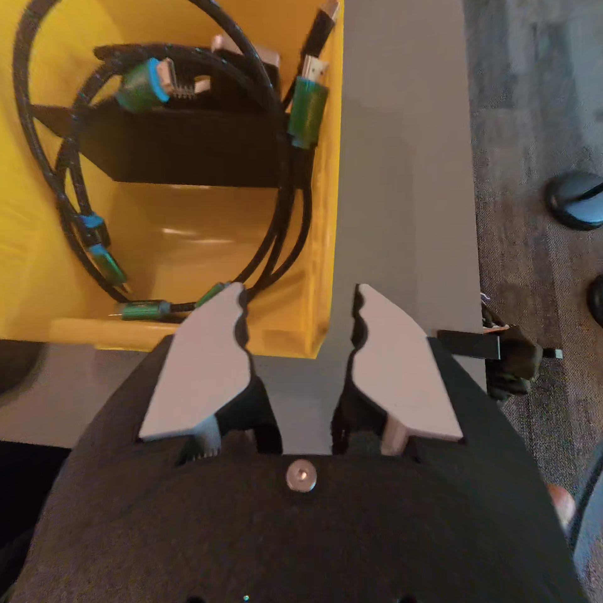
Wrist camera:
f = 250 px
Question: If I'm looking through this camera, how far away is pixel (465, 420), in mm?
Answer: 64 millimetres.

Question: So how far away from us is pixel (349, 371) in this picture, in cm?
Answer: 7.9 centimetres.

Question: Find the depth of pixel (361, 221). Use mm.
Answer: 226 millimetres.

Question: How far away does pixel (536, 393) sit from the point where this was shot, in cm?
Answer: 83.9 centimetres.

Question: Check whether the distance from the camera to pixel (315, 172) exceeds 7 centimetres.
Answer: Yes.

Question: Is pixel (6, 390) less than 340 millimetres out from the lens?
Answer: Yes.

